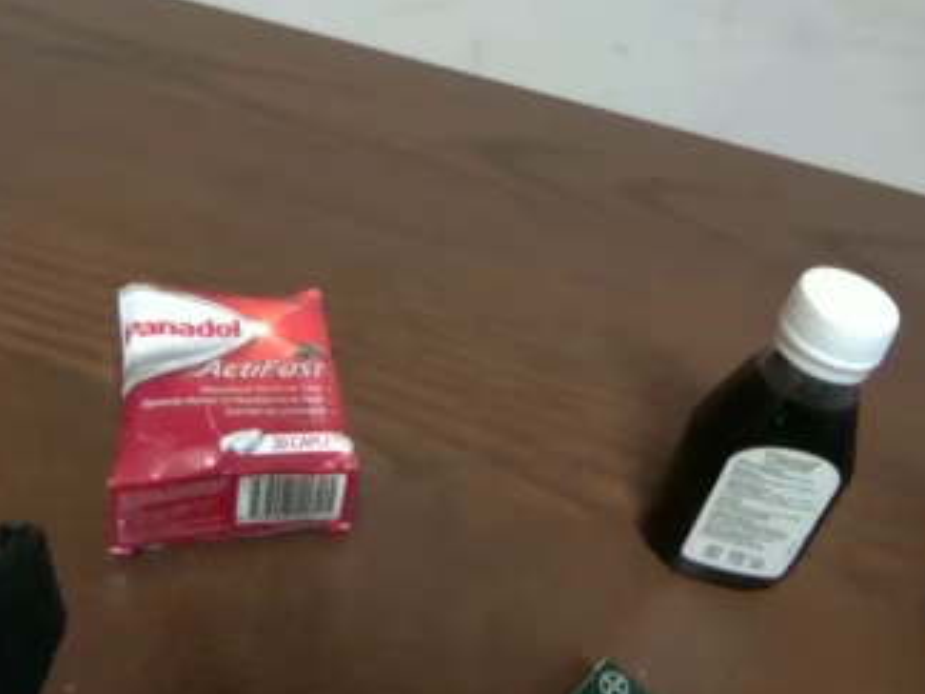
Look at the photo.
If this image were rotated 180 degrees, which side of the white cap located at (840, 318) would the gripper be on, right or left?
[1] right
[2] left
1
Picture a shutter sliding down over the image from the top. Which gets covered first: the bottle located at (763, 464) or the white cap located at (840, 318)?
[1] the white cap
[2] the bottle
1
